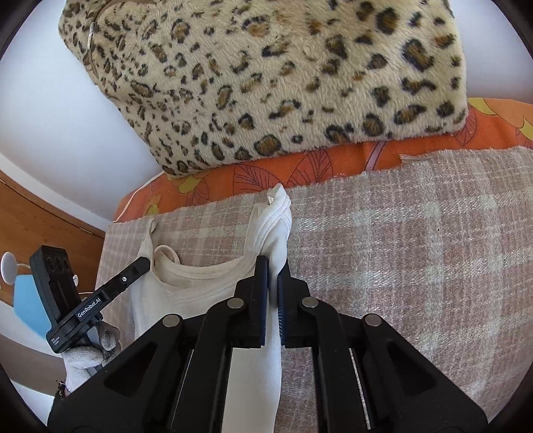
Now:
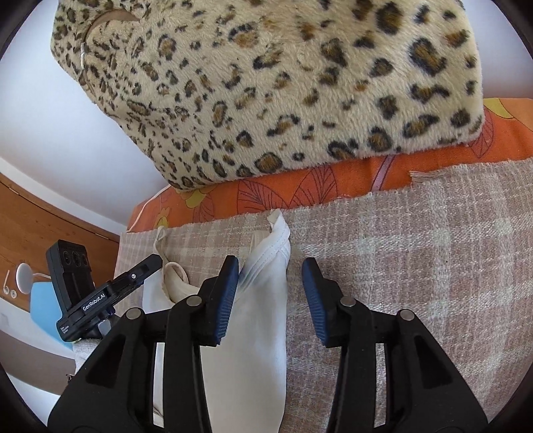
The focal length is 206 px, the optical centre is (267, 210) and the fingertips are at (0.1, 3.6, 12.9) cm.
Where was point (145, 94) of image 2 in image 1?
[150, 76]
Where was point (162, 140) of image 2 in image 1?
[161, 123]
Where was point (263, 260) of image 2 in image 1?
[266, 228]
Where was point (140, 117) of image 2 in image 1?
[142, 99]
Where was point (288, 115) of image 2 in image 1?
[291, 100]
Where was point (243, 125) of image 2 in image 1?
[246, 108]
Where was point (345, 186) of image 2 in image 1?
[340, 167]
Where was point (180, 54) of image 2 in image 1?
[193, 38]
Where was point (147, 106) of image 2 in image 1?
[151, 88]
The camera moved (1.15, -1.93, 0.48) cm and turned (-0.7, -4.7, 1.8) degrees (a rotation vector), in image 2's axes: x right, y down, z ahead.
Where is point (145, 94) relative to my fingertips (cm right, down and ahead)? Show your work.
Match in image 1: (150, 76)
Lens distortion: too large to triangulate
Depth by eye: about 15.2 cm
Right of the camera: about -12.0 cm
Down from the camera: about -11.4 cm
From the fingertips = (right, down, depth) - fingertips = (-12.0, -11.4, 15.2) - (0.1, 3.6, 12.9) = (-12.1, -15.0, 2.3) cm
Would the fingertips close on that exact spot? no
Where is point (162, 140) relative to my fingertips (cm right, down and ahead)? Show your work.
Match in image 1: (161, 123)
Lens distortion: too large to triangulate
Depth by eye: about 20.4 cm
Right of the camera: about -12.0 cm
Down from the camera: about -8.0 cm
From the fingertips = (right, down, depth) - fingertips = (-12.0, -8.0, 20.4) - (0.1, 3.6, 12.9) = (-12.1, -11.6, 7.5) cm
Would the fingertips close on that exact spot? no
